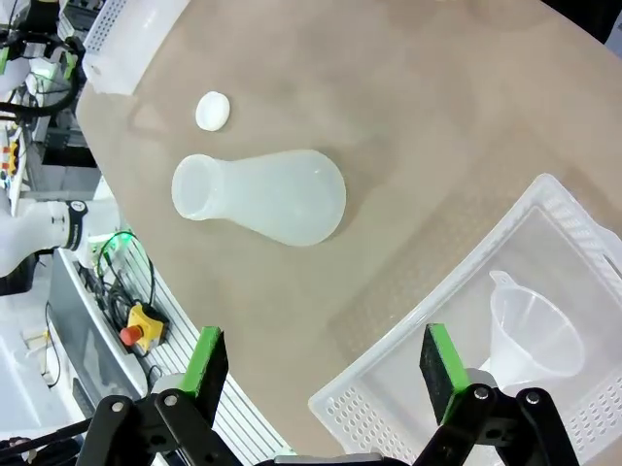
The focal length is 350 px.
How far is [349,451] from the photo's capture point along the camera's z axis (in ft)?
0.945

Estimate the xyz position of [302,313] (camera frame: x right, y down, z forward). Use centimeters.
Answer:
(-1.3, 8.6, 39.6)

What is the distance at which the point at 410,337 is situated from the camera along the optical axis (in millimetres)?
336

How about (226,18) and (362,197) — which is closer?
(362,197)

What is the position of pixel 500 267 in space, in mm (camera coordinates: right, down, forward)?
(172, 27, 293)

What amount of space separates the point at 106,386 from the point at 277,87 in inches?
35.99

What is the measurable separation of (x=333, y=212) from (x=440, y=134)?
5.16 inches

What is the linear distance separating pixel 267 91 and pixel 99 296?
2.573ft

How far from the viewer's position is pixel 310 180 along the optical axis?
317 mm

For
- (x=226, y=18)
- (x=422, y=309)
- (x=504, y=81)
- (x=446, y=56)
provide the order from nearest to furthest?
1. (x=422, y=309)
2. (x=504, y=81)
3. (x=446, y=56)
4. (x=226, y=18)

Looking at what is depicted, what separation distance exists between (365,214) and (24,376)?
1.252m

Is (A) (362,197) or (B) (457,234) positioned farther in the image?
(A) (362,197)

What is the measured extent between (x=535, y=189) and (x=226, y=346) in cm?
41.2

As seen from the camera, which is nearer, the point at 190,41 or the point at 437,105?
the point at 437,105

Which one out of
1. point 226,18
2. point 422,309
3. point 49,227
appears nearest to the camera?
point 422,309

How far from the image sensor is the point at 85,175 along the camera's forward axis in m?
2.484

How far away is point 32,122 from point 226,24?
167.2cm

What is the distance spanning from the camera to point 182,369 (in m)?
0.714

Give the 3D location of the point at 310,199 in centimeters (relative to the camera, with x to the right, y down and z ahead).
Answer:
(-0.3, -3.5, 31.7)

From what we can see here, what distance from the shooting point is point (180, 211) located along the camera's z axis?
0.246 m

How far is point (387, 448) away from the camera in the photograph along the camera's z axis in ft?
1.021

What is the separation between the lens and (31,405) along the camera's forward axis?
2.503ft

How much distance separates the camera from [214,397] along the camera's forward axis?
0.359 feet
